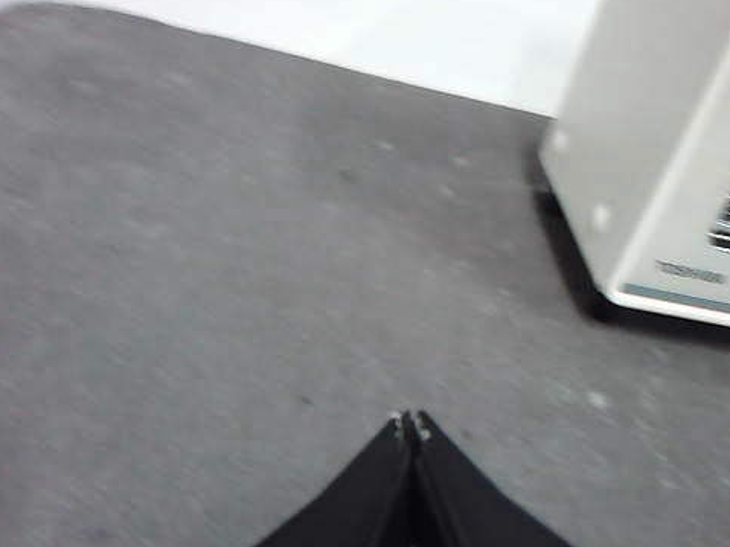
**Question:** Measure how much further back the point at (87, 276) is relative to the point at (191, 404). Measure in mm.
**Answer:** Compared with the point at (191, 404), the point at (87, 276) is farther from the lens by 58 mm.

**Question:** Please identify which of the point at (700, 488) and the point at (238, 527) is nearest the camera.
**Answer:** Out of the point at (700, 488) and the point at (238, 527), closest to the camera is the point at (238, 527).

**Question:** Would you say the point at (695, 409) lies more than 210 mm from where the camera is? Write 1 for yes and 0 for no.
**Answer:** 1

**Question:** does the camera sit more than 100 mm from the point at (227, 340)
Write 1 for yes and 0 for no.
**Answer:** 1

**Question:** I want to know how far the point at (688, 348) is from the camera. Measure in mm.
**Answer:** From the lens, the point at (688, 348) is about 411 mm away.

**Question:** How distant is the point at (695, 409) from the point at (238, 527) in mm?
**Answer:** The Euclidean distance from the point at (238, 527) to the point at (695, 409) measures 249 mm.

